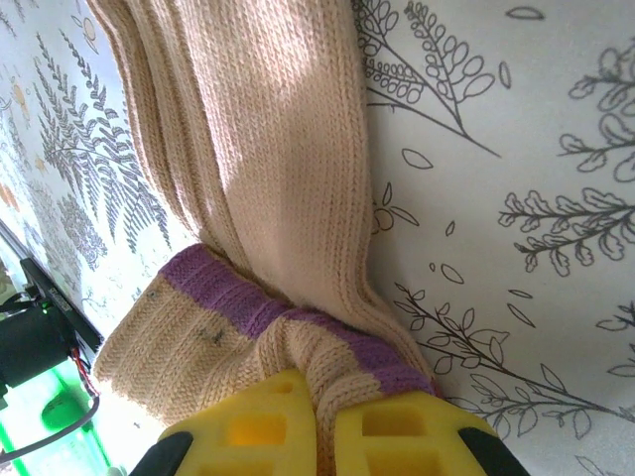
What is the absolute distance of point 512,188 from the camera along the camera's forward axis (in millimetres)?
63

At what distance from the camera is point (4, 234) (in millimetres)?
471

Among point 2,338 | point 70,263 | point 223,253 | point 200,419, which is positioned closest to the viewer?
point 200,419

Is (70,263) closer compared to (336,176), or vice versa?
(336,176)

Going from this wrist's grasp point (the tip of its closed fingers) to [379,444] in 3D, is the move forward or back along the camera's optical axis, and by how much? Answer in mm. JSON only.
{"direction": "back", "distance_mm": 34}

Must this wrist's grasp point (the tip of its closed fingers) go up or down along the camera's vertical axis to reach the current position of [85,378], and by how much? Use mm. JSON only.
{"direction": "down", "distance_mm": 112}

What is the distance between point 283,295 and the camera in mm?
101

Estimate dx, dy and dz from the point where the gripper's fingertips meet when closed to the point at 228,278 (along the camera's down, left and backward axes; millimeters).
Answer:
(-24, 26, -14)

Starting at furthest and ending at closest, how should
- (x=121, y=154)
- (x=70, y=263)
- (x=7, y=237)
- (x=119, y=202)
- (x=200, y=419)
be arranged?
(x=7, y=237) > (x=70, y=263) > (x=119, y=202) > (x=121, y=154) > (x=200, y=419)

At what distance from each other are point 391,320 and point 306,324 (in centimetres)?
1.9

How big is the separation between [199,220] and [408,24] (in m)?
0.074

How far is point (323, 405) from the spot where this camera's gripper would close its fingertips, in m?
0.023

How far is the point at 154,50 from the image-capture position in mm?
101

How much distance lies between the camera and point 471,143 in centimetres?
6.4

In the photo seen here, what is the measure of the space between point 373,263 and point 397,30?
0.048 metres

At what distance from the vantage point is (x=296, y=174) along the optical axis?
0.083 metres

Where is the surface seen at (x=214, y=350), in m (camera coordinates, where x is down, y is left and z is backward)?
(0.028, 0.026, -0.096)

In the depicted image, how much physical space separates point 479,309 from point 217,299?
6.5 cm

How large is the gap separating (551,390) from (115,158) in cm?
17.2

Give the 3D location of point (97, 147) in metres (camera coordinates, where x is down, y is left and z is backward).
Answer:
(-0.041, 0.101, -0.174)

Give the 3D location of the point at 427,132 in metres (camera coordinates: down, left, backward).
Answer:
(-0.019, -0.019, -0.069)

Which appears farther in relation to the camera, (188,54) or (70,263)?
(70,263)

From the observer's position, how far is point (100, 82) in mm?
147

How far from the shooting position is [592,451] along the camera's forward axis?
7.1cm

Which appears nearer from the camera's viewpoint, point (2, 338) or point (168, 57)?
point (168, 57)

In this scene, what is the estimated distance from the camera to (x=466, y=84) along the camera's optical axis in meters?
0.061

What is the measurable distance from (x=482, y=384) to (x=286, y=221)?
5.5 centimetres
